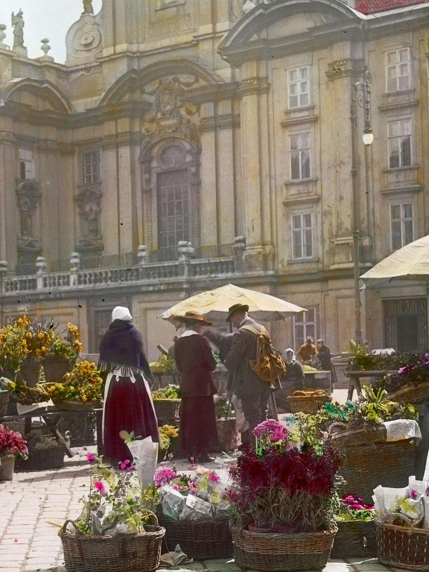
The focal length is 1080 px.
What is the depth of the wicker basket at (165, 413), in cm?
1150.8
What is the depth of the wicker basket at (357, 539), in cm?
627.0
